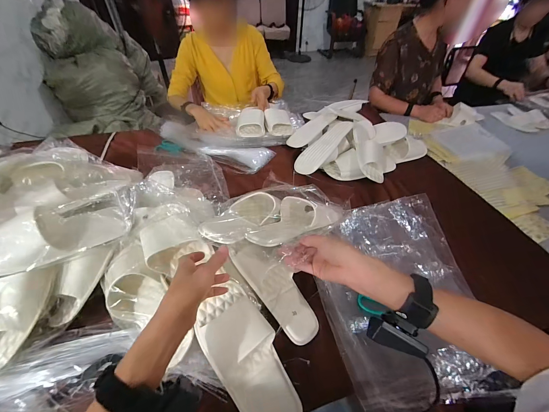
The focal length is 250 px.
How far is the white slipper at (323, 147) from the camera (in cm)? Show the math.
Edges: (296, 172), (353, 123)
Real span across the line of sight ≈ 24.2 cm
Apparent span = √((353 − 296)² + (172 − 123)²) = 75 px
Depth = focal length × real span / apparent span = 250 × 24.2 / 75 = 80.7 cm
